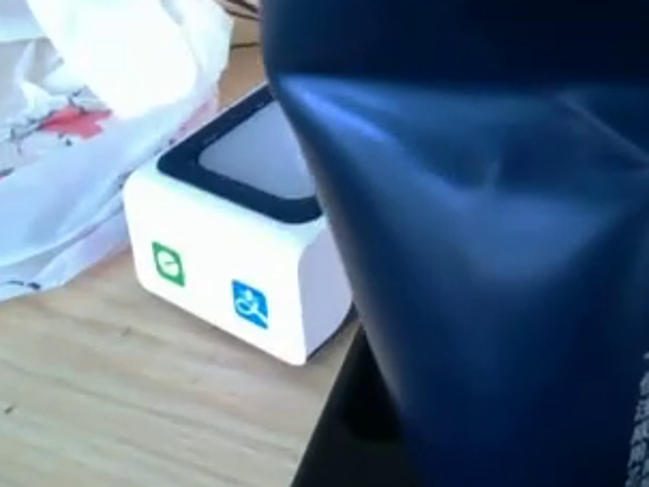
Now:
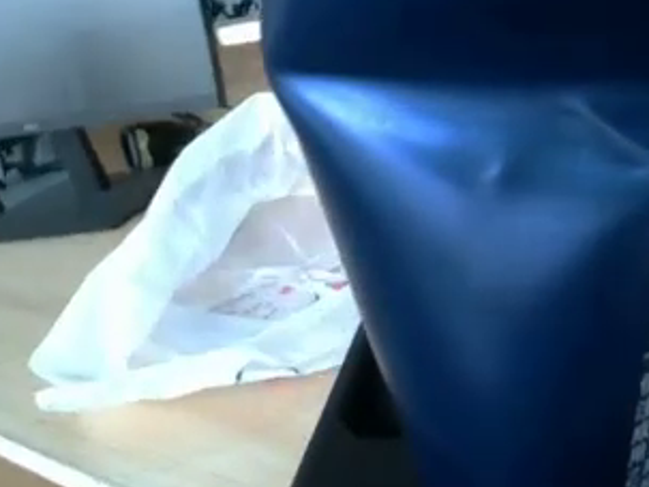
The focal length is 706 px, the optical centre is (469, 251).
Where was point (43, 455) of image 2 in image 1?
out of view
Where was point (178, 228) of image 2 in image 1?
out of view
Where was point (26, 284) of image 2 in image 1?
out of view
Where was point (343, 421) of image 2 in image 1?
on the gripper
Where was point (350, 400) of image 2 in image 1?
on the gripper
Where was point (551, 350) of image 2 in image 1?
on the gripper
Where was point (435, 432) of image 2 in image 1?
on the gripper
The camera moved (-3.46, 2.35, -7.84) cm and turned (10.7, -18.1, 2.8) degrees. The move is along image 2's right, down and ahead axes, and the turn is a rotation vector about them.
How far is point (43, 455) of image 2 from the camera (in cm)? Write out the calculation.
Same point in image 1: out of view, so can't triangulate
Depth by eye ≈ 40.8 cm
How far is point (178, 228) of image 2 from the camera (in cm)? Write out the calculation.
Same point in image 1: out of view, so can't triangulate
Depth by eye ≈ 54.1 cm
